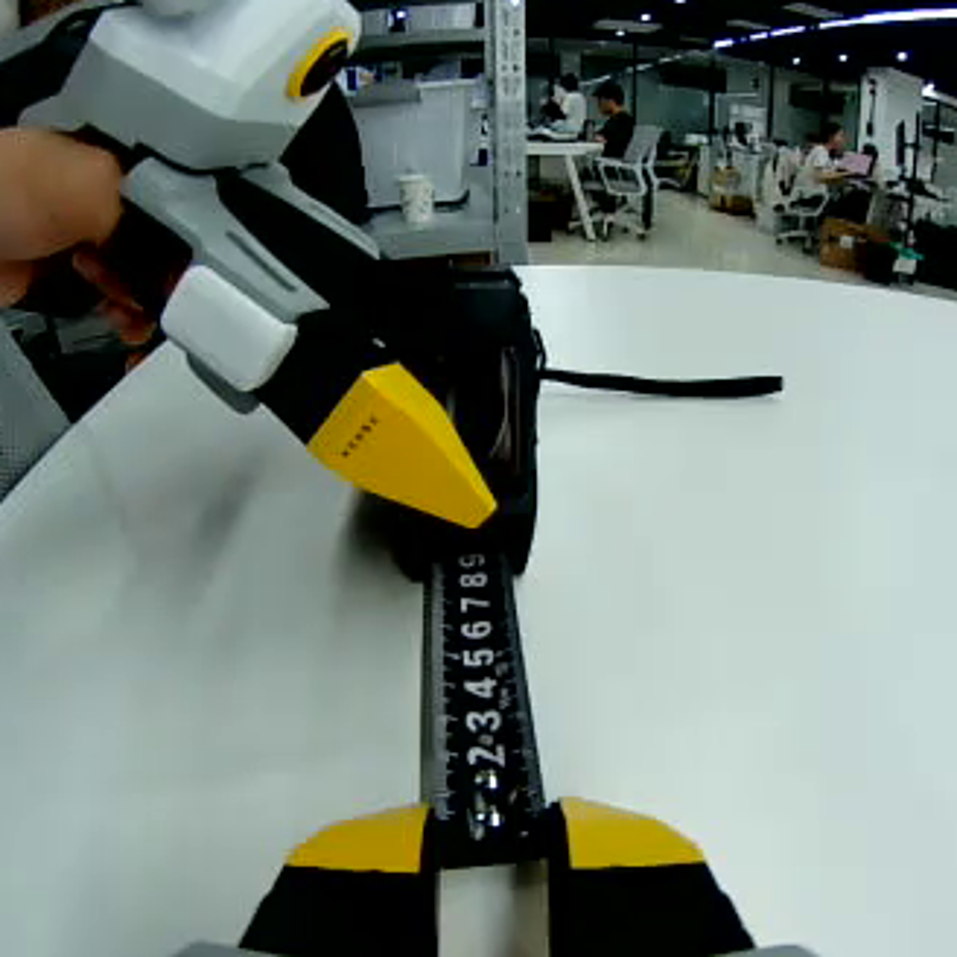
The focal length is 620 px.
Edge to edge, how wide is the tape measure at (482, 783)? 2.4 cm
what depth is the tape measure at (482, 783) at 12.2 cm
